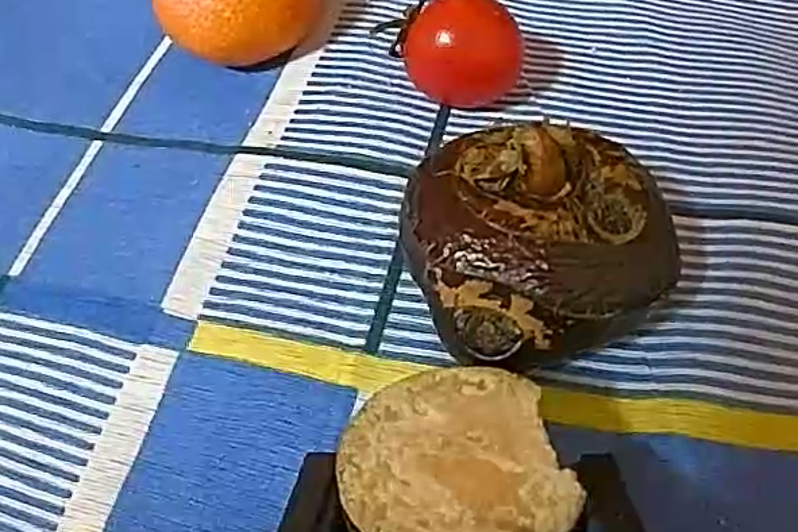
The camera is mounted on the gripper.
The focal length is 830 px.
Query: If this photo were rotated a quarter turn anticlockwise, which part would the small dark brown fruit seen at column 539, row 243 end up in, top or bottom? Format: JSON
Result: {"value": "top"}
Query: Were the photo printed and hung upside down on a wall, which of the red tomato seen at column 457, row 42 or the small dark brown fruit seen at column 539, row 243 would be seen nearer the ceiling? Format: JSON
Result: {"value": "the small dark brown fruit"}
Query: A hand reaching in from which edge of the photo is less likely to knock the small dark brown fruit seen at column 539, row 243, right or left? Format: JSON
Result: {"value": "left"}
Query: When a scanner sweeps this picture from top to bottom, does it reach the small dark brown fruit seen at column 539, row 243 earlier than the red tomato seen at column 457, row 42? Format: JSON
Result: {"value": "no"}
